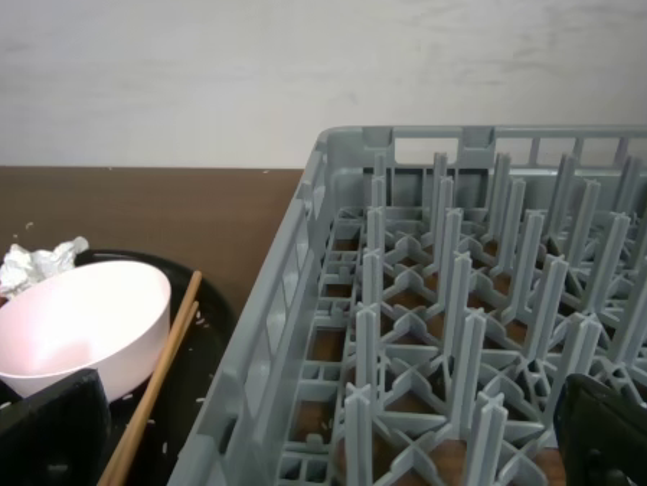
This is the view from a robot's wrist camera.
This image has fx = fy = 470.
[request] Do you need to move left to be aligned with the bowl at [87, 320]? Return a boolean.
[reply] true
[request] How far ahead of your fingertips is the bowl at [87, 320], counting only the way the gripper faces?
[reply] 8.7 in
